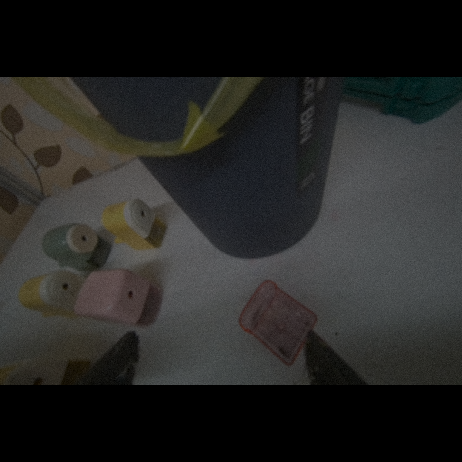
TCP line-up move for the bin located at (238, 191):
Right 0.013 metres, up 0.051 metres.
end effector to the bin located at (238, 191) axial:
0.094 metres.
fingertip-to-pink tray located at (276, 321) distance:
0.134 metres.
